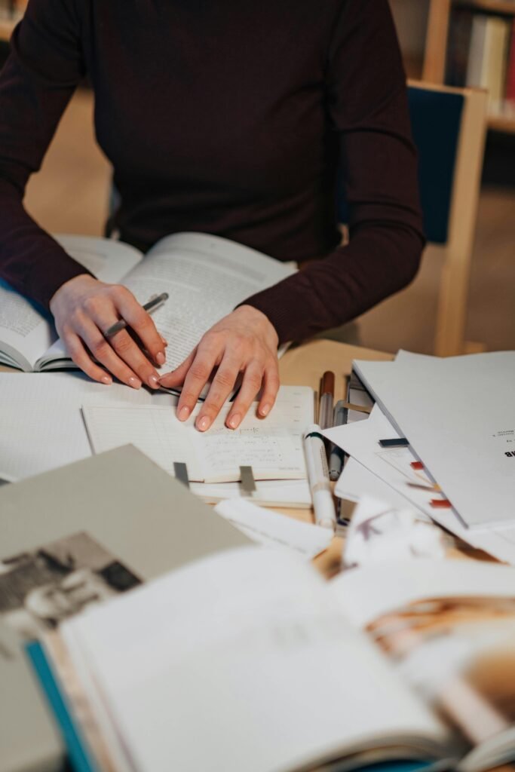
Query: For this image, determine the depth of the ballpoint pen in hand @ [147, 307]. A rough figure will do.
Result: 139 centimetres
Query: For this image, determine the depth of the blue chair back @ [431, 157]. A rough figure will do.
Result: 186 centimetres
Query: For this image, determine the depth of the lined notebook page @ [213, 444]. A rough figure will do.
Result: 120 centimetres
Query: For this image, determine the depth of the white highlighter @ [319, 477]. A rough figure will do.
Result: 115 centimetres
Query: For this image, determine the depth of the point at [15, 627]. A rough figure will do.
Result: 92 centimetres
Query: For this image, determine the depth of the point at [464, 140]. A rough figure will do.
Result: 181 centimetres
